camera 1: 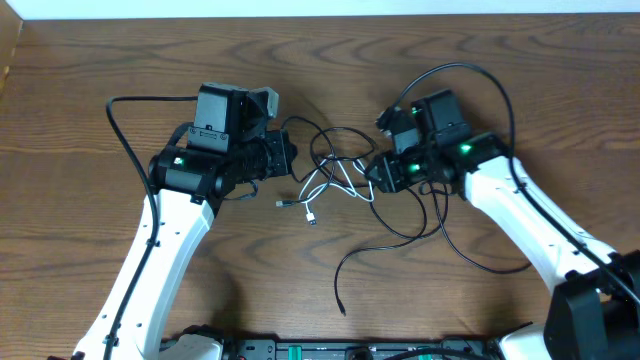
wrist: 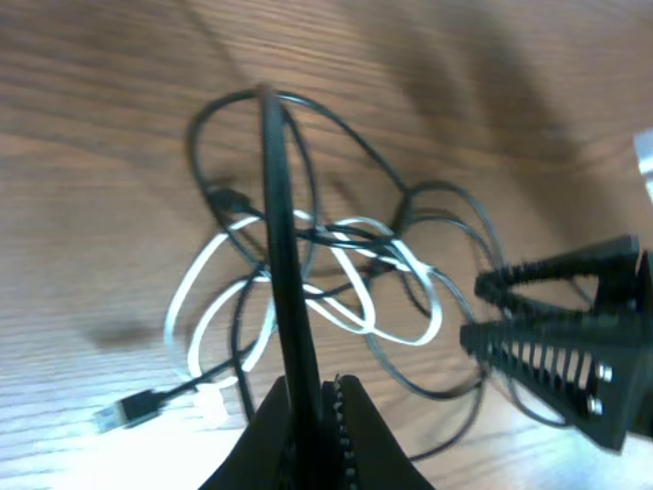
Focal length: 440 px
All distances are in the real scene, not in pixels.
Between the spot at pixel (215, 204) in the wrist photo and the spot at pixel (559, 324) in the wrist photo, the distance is 21.1 cm.
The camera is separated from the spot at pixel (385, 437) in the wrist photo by 6.7 cm.
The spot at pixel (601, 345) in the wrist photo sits 17.1 cm from the camera.
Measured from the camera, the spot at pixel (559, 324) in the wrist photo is 18.5 cm away.
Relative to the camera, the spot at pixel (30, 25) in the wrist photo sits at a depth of 24.5 cm.
